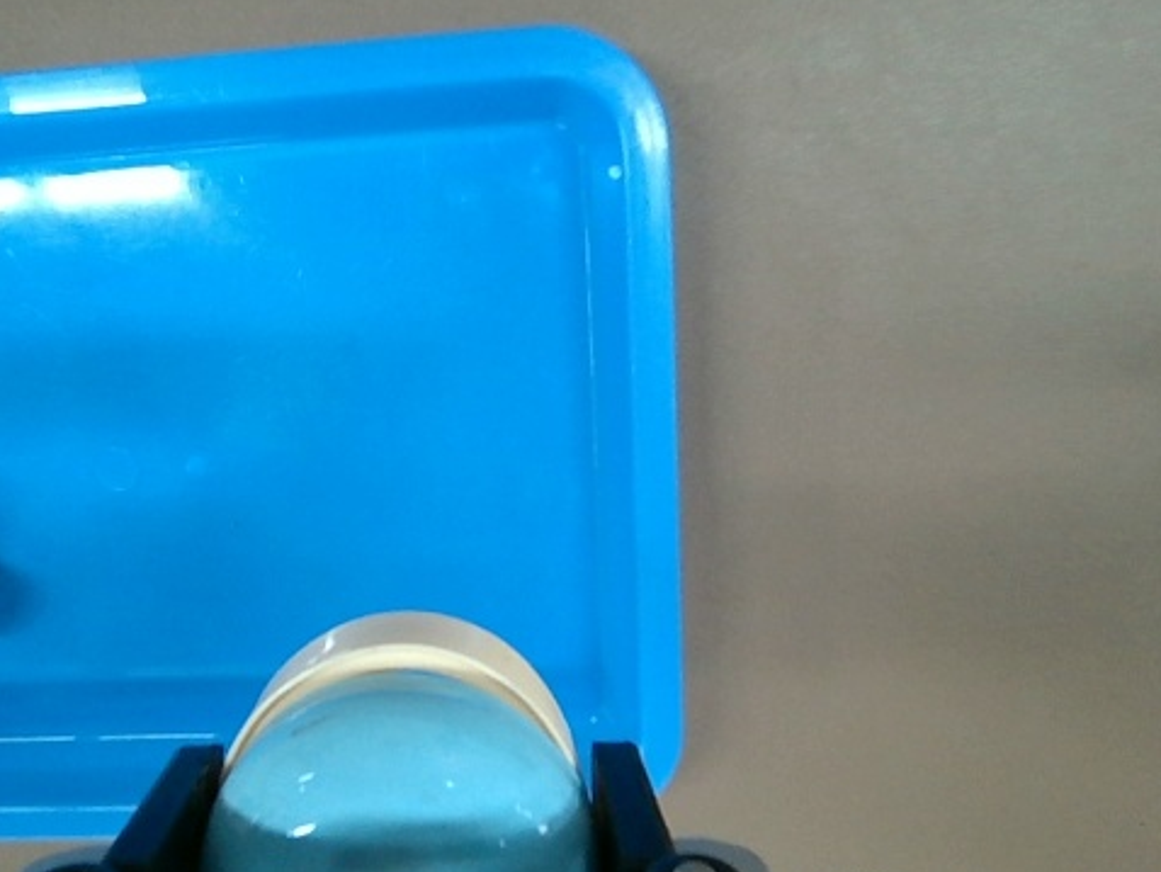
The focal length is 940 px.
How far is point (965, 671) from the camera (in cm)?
33.5
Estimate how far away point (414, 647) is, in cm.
14.3
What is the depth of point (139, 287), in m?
0.323
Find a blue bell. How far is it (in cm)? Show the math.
Position in the image: (394, 766)
Edge pixels: (212, 816), (591, 816)
Size in pixels = 591 − 212 = 379 px
Actual size ≈ 5.3 cm
Distance = focal length × actual size ÷ size in pixels = 940 × 5.3 ÷ 379 = 13.1 cm
